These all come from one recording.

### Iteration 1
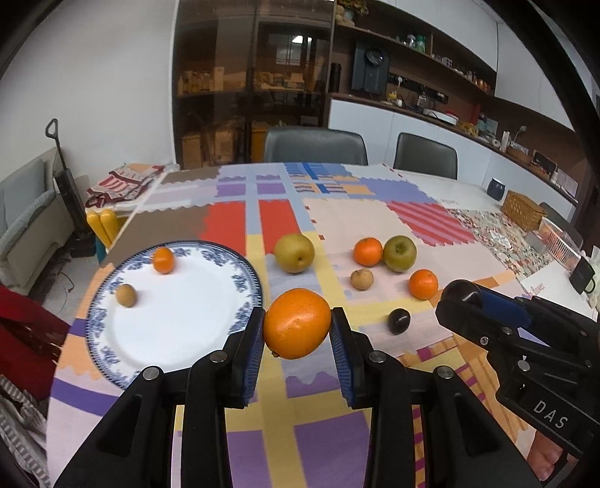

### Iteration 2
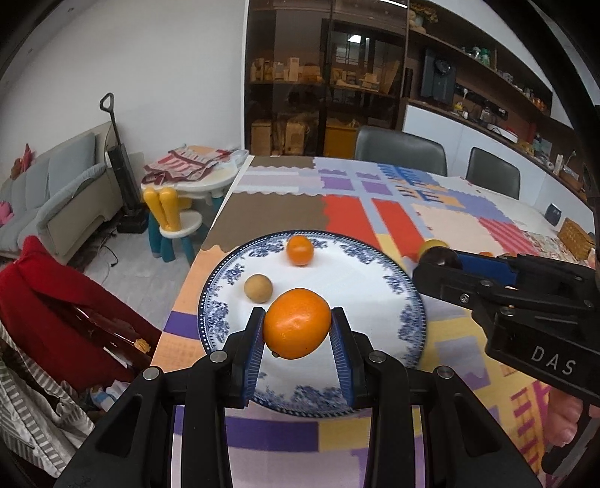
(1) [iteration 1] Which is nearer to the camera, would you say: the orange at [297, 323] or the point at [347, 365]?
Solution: the point at [347, 365]
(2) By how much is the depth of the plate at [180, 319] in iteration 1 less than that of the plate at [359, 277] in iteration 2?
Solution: 3.4 cm
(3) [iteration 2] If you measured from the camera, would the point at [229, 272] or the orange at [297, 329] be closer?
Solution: the orange at [297, 329]
